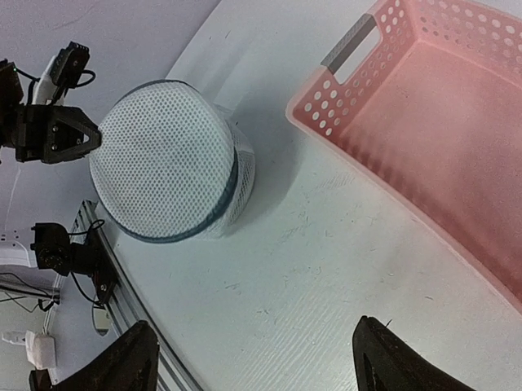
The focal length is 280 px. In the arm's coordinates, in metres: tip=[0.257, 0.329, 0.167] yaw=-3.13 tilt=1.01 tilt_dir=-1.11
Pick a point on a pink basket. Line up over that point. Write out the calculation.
Pink basket: at (425, 117)
Spot straight below the gripper: (367, 313)
Gap right in the picture: about 0.095 m
Gap up in the picture: about 0.179 m
Picture right, in the arm's axes = (cos(yaw), sin(yaw)) = (cos(-3.13), sin(-3.13)) = (-1.000, -0.012)
Picture up, in the arm's axes = (-sin(yaw), cos(yaw)) = (0.012, -1.000)
Move = gap right * picture right + gap up * picture up = 0.095 * (-1.000, -0.012) + 0.179 * (0.012, -1.000) = (-0.093, -0.180) m
New position = tip + move = (0.257, 0.329) + (-0.093, -0.180) = (0.164, 0.149) m
Distance to move = sqrt((-0.093)^2 + (-0.180)^2) = 0.203 m
Already lined up (within 0.02 m)? 0.203 >= 0.02, so no
